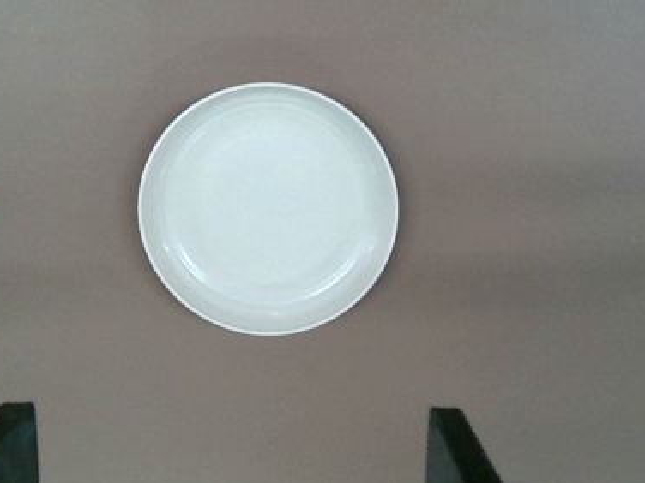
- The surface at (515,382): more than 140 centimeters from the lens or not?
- no
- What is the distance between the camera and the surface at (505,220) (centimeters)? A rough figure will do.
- approx. 54 centimeters
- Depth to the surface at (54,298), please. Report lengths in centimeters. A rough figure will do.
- approx. 54 centimeters
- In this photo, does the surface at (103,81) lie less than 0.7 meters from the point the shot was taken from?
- yes
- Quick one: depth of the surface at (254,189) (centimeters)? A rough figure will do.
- approx. 52 centimeters
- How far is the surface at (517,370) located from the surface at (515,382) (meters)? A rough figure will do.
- approx. 0.01 meters
